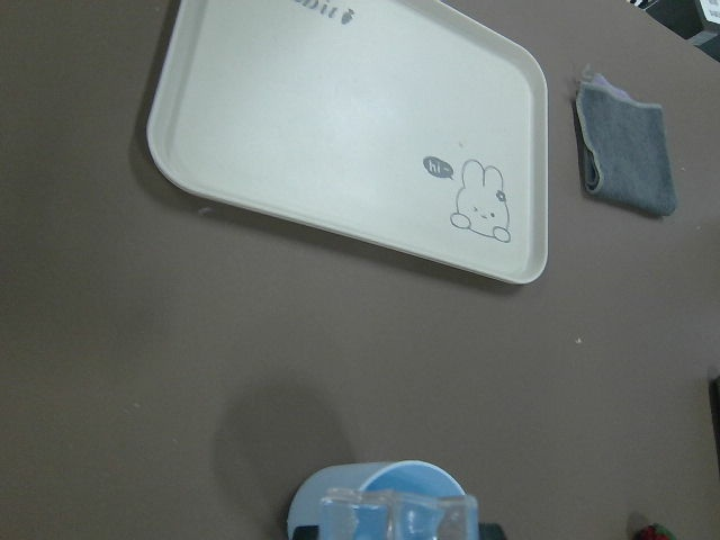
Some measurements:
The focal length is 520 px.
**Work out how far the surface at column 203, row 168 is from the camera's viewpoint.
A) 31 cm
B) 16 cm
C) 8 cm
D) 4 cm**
A)

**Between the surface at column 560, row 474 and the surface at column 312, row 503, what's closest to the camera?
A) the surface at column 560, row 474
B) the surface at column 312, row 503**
B)

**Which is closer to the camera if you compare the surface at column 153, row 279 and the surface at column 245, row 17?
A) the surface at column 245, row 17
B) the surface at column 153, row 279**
B)

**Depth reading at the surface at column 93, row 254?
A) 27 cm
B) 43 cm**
A)

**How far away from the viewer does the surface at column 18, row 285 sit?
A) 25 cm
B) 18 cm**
A)

